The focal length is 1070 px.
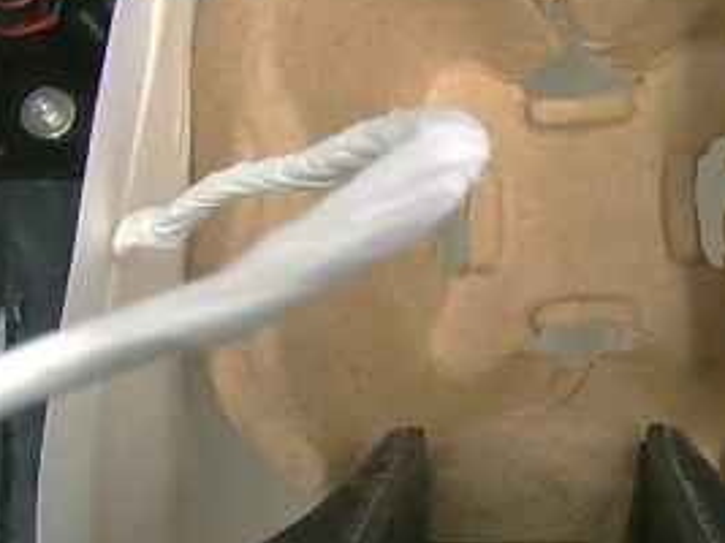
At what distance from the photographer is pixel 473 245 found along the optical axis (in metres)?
0.187

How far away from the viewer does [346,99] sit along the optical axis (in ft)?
0.573

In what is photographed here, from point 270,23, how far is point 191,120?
18 mm

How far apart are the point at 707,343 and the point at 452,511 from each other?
54 mm

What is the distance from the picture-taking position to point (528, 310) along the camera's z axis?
0.183 metres

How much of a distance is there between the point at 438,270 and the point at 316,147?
0.118ft

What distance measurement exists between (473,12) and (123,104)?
0.058 meters

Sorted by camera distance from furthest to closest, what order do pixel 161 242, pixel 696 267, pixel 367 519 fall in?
pixel 696 267, pixel 161 242, pixel 367 519

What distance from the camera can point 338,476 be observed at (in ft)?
0.498

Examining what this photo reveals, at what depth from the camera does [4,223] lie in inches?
16.74

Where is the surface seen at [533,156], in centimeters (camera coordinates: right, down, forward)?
(3.0, -2.0, 18.6)

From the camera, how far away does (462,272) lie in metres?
0.187

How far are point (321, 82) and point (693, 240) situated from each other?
0.215 feet

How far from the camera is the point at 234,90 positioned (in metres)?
0.159

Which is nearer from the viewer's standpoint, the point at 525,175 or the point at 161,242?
the point at 161,242

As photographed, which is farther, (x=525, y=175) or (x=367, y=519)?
(x=525, y=175)

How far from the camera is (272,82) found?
0.162 metres

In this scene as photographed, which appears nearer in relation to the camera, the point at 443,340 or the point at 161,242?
the point at 161,242

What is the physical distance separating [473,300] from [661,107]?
0.046 metres

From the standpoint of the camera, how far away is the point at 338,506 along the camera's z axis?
0.112 m

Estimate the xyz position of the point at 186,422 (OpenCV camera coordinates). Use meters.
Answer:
(-0.026, 0.023, 0.167)

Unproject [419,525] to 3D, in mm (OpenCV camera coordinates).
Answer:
(7, 30, 127)

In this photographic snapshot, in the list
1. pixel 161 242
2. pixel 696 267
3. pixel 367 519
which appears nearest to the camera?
pixel 367 519
